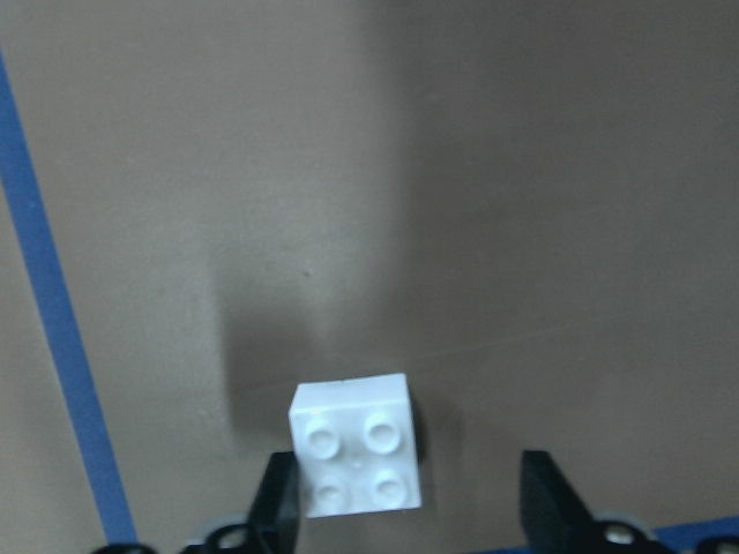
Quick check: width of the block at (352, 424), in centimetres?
3.2 centimetres.
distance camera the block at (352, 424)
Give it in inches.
5.7 inches.
